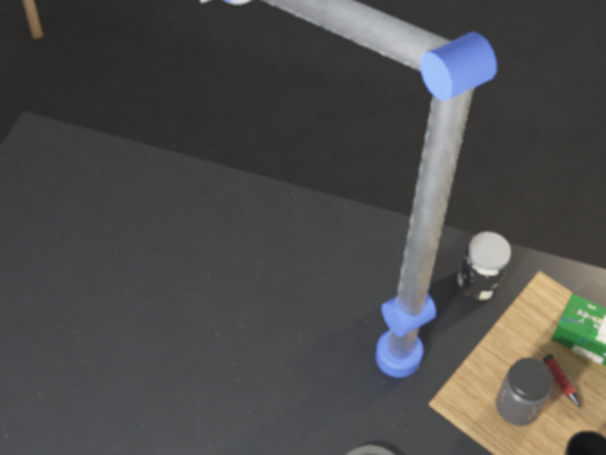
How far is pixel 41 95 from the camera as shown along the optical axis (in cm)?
261.3

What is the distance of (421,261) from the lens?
125.1 centimetres

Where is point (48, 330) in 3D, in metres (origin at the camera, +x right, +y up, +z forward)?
(-0.390, -0.157, 1.527)

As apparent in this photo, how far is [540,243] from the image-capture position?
7.827ft

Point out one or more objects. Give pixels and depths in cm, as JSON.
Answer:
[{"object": "box", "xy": [599, 334], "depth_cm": 148.6}]

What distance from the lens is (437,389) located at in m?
1.484

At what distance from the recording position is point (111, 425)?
1.441m

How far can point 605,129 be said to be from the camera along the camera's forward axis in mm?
2602

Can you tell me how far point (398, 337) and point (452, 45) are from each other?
0.566 meters

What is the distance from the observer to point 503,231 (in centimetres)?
240.3

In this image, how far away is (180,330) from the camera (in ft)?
5.026

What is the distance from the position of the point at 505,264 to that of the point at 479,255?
4.2cm

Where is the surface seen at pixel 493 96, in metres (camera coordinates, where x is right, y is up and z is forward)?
(0.525, 0.362, 2.659)
